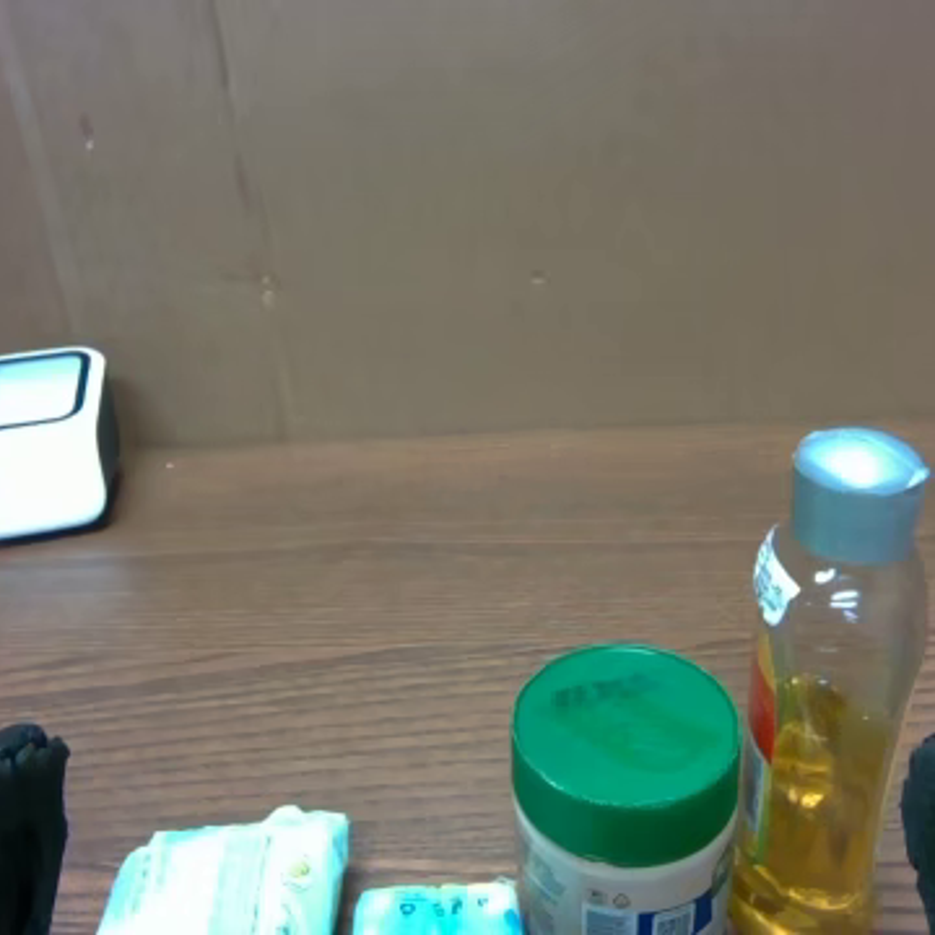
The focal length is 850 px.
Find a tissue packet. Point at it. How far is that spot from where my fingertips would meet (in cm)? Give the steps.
Where the fingertips would meet: at (499, 773), depth ≈ 9.5 cm
Tissue packet: at (235, 879), depth ≈ 25.8 cm
Ahead = object depth - fingertip depth = 25.8 - 9.5 = 16.3 cm
Right of the fingertips ≈ -8.2 cm
Down from the fingertips ≈ 9.3 cm
Total distance = √(ahead² + right² + down²) = √(16.3² + (-8.2)² + 9.3²) = 20.5 cm
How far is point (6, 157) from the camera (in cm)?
56.0
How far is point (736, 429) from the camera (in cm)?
62.1
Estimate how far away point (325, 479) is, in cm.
58.0
